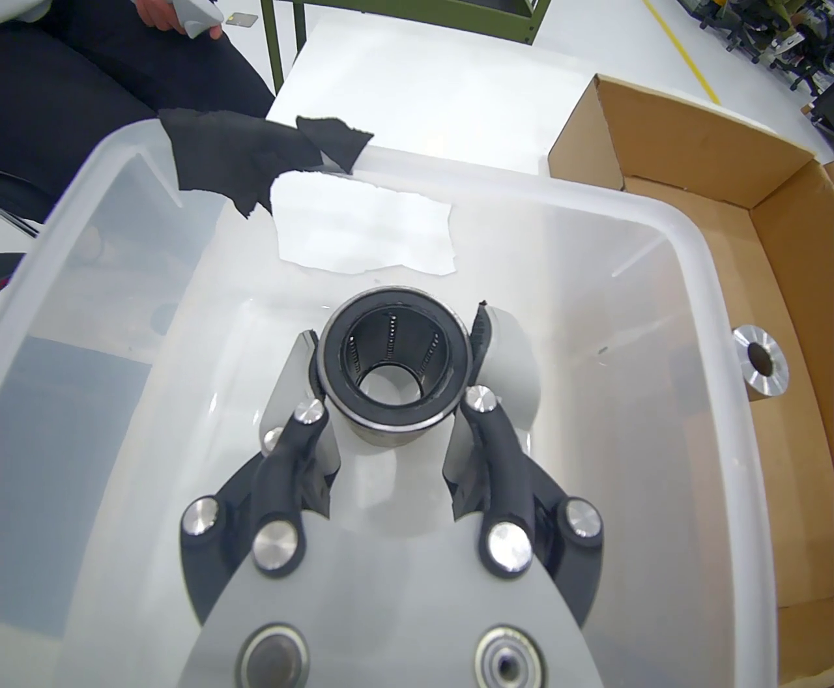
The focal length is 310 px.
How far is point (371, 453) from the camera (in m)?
0.15
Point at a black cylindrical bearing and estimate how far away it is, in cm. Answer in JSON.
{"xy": [386, 326], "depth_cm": 12.4}
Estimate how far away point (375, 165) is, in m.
0.10
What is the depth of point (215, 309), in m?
0.17
